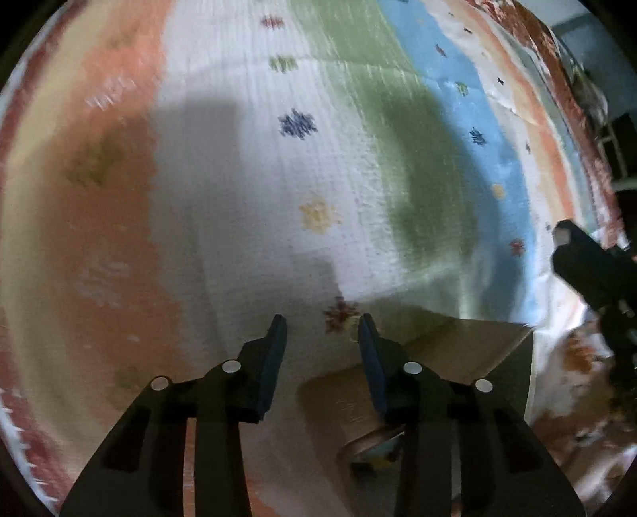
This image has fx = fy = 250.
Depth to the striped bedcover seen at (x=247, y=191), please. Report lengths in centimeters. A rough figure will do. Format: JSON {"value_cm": 12}
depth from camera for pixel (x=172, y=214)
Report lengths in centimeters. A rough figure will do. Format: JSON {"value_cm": 11}
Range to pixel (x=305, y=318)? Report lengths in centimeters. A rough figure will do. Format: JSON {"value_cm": 13}
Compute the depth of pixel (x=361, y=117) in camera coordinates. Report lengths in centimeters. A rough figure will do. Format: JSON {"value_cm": 15}
